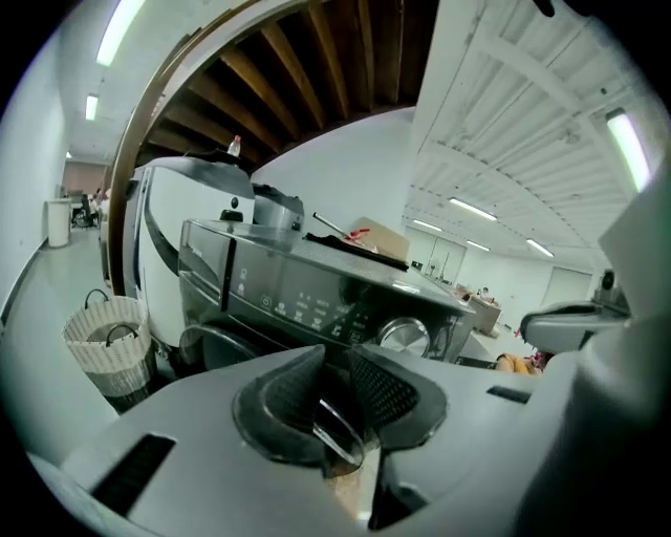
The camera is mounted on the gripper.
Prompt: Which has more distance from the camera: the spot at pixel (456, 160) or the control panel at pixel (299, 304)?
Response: the spot at pixel (456, 160)

